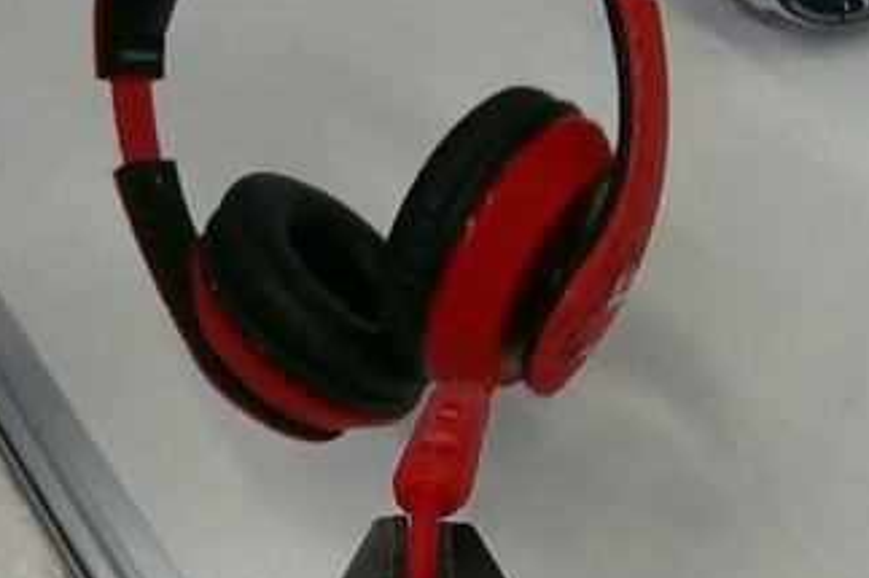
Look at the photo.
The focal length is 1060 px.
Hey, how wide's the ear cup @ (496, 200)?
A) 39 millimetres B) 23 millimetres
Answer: A
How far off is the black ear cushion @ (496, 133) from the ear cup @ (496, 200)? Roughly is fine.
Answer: 18 millimetres
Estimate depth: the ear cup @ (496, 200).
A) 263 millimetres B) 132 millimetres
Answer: A
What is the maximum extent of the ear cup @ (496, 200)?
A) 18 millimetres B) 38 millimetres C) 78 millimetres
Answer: C
